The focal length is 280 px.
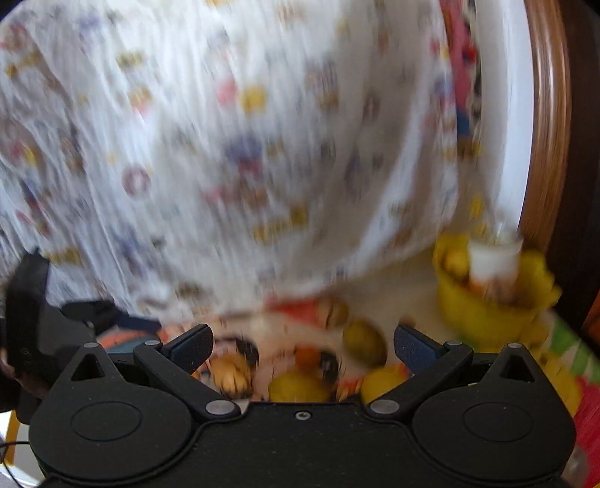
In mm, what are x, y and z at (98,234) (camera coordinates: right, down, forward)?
(-257, -31, 282)

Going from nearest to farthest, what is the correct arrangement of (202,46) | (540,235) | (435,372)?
(435,372) → (202,46) → (540,235)

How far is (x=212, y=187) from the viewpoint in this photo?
286mm

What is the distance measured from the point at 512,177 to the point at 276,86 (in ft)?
1.461

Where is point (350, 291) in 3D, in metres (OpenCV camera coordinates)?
(0.077, 0.053, 0.459)

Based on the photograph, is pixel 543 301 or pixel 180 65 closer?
pixel 180 65

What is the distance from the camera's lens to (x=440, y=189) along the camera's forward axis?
14.85 inches

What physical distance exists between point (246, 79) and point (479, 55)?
39.0 centimetres

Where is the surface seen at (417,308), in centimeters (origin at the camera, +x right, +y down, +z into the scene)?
(19.1, 8.1, 44.0)

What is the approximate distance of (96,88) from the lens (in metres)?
0.209

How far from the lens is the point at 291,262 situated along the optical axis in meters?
0.361

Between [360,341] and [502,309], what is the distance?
186 mm

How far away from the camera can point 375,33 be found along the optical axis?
0.245 meters

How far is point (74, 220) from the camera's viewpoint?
0.267 m

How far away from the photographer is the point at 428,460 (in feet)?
0.125

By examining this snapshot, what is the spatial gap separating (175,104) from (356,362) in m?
0.383

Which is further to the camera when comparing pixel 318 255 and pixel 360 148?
pixel 318 255

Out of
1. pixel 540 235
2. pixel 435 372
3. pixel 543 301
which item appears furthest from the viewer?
pixel 540 235

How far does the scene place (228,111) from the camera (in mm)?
252

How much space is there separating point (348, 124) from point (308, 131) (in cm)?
5.3

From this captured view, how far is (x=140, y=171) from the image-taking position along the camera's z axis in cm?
26.0

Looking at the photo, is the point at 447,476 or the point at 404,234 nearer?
the point at 447,476
